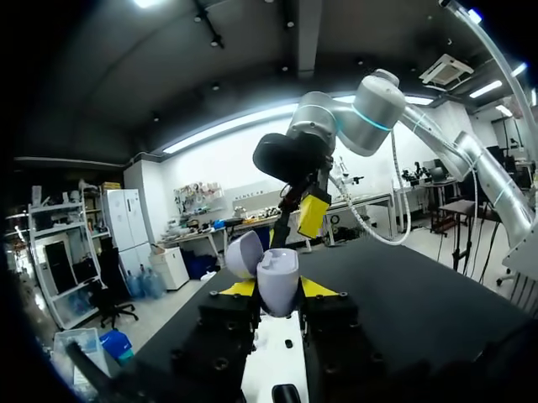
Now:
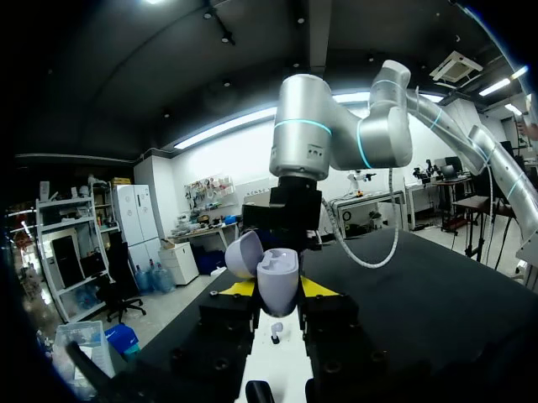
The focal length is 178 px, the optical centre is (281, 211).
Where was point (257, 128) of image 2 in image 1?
[243, 133]
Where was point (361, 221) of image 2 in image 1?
[349, 224]
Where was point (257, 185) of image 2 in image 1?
[245, 190]
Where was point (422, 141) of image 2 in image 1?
[409, 145]
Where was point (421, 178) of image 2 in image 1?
[410, 180]
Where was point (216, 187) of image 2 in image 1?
[205, 192]
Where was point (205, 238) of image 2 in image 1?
[194, 243]
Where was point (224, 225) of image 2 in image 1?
[213, 230]
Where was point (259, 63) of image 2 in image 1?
[248, 67]
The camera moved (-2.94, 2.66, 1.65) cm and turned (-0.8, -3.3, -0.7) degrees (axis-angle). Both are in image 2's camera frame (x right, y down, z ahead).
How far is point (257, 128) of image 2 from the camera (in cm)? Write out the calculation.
Match in image 1: (243, 133)
Lens distortion: too large to triangulate
Depth by eye ≈ 315.0 cm
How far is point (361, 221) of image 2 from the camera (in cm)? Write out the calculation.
Match in image 1: (349, 224)
Lens distortion: too large to triangulate
Depth by eye ≈ 287.4 cm
